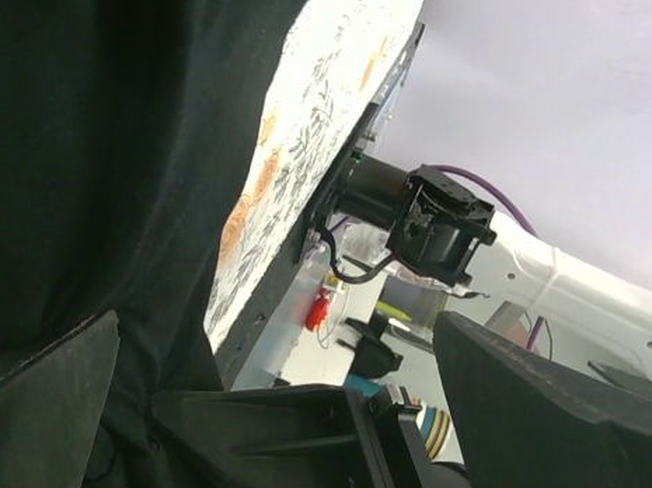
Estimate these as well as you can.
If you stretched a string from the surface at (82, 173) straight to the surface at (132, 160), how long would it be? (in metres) 0.011
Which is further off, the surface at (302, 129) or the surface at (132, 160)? surface at (302, 129)
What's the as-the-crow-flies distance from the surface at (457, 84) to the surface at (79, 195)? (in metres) 0.711
